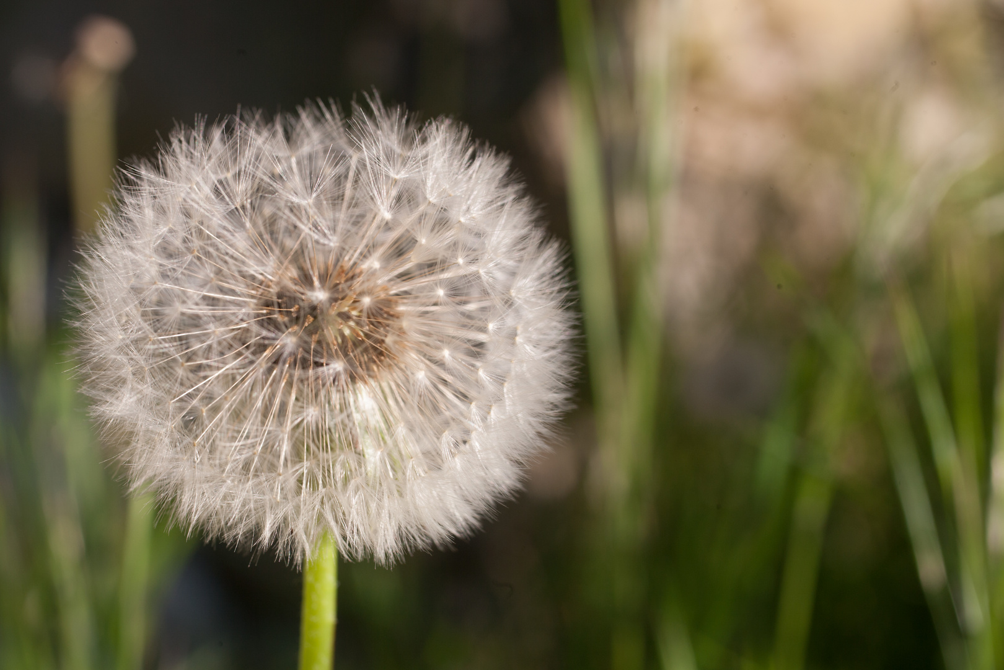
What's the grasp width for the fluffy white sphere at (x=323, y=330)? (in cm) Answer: 4.4 cm
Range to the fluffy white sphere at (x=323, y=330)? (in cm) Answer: 7.1 cm
